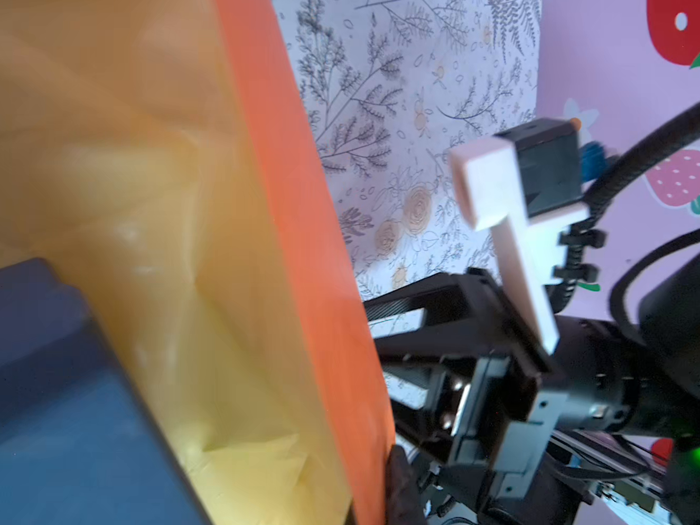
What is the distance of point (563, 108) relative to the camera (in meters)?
0.425

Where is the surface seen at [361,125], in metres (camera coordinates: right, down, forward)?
(0.008, -0.082, 0.226)

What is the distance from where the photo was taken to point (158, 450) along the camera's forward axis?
0.111m

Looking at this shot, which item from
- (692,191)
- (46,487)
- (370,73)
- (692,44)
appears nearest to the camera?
(46,487)

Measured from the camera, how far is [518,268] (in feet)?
0.464

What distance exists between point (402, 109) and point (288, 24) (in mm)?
98

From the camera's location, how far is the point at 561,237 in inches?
5.70

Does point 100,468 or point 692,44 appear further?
point 692,44

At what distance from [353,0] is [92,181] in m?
0.160

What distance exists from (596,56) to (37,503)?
53.4 centimetres

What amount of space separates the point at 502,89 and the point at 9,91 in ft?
1.164

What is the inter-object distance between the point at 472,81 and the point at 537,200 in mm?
210

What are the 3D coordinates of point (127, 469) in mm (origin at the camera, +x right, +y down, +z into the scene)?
(-61, 53, 106)

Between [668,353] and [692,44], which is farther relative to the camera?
[692,44]

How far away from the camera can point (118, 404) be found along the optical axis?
0.333 ft

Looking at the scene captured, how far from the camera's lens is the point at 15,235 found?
0.133m

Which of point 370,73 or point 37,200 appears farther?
point 370,73

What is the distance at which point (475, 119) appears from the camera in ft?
1.042

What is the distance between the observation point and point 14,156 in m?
0.128

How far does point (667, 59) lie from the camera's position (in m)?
0.337

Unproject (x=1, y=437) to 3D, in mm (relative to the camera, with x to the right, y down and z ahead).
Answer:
(-75, 36, 87)

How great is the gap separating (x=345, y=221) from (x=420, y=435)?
0.129 meters

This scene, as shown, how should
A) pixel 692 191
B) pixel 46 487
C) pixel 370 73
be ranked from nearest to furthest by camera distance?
pixel 46 487
pixel 370 73
pixel 692 191
